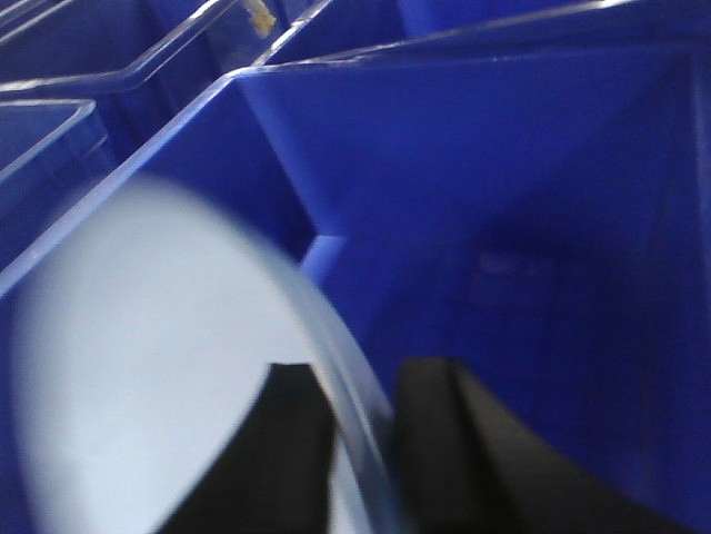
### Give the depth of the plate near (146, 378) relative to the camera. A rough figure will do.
18 cm.

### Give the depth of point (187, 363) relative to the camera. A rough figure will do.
18 cm.

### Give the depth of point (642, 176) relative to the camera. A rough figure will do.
38 cm.

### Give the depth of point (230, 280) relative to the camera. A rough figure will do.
17 cm.

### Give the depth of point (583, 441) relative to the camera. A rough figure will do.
33 cm.

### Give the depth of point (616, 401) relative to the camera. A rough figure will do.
35 cm.

